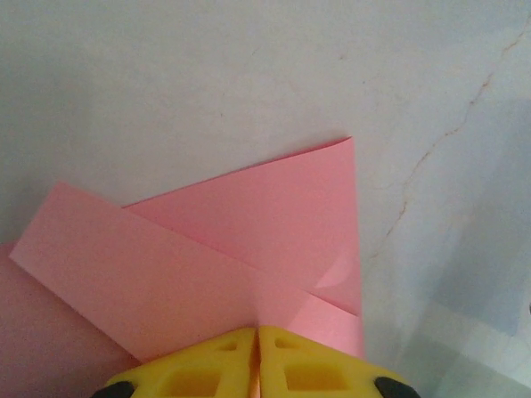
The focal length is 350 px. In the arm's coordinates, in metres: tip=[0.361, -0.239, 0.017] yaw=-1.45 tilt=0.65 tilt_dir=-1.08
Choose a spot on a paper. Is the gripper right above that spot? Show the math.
Paper: pixel (35, 360)
Going straight down, the gripper lands at: (250, 342)
Offset right in the image ≈ -0.049 m
Offset up in the image ≈ 0.014 m, ignoring height (the point only appears below the landing spot because of the viewpoint)
Image right, in the arm's axes = (cos(yaw), sin(yaw)) = (cos(-1.45), sin(-1.45)) = (0.121, -0.993)
Image up, in the arm's axes = (-sin(yaw), cos(yaw)) = (0.993, 0.121)
Move = offset right · image right + offset up · image up = -0.049 · (0.121, -0.993) + 0.014 · (0.993, 0.121) = (0.008, 0.050) m
Goal = tip + move = (0.361, -0.239) + (0.008, 0.050) = (0.369, -0.189) m
Length of the move = √(0.008² + 0.050²) = 0.051 m
Lined up (within 0.02 m)? 0.051 ≥ 0.02, so no
